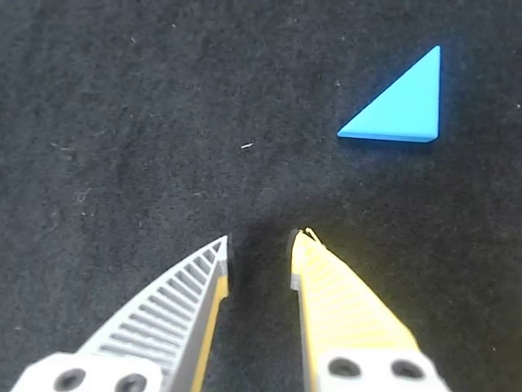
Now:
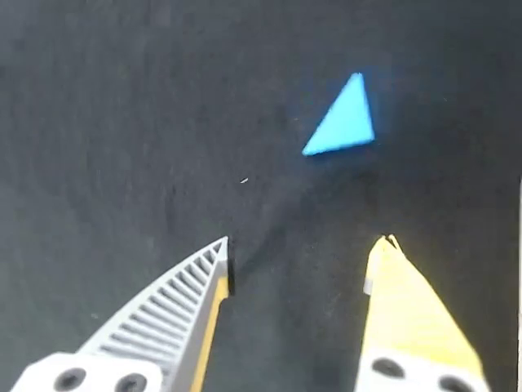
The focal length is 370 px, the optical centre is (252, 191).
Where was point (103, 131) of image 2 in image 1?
[68, 13]
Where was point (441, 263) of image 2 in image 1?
[467, 331]
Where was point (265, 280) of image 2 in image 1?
[233, 292]
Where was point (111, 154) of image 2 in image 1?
[67, 49]
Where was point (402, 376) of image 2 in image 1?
on the gripper
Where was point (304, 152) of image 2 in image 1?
[341, 133]
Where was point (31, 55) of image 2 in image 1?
out of view
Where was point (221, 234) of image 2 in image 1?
[191, 211]
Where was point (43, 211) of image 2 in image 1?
out of view
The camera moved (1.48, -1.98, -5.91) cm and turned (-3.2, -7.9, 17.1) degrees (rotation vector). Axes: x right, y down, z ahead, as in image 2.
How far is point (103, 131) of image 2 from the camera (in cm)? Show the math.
In image 1: (68, 13)
Lens distortion: small
Corrected for the turn = (68, 13) rotated by (3.2, 7.9, -17.1) degrees = (80, 53)
Parallax in y = 53 − 131 = -78 px
Pixels from centre = 53 − 191 = -138 px
Depth = (focal length × move down − pixels from centre × move ahead) ÷ parallax = (370 × (-1.98) − (-138) × (-5.91)) ÷ (-78) = (-732.6 − 815.58) ÷ (-78) = -1548.18 ÷ (-78) = 19.8 cm
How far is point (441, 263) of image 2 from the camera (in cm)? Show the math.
In image 1: (467, 331)
Lens distortion: small
Corrected for the turn = (467, 331) rotated by (3.2, 7.9, -17.1) degrees = (570, 238)
Parallax in x = 570 − 441 = 129 px
Pixels from centre = 570 − 252 = 318 px
Depth = (focal length × move right − pixels from centre × move ahead) ÷ parallax = (370 × 1.48 − 318 × (-5.91)) ÷ 129 = (547.6 − (-1879.38)) ÷ 129 = 2426.98 ÷ 129 = 18.8 cm
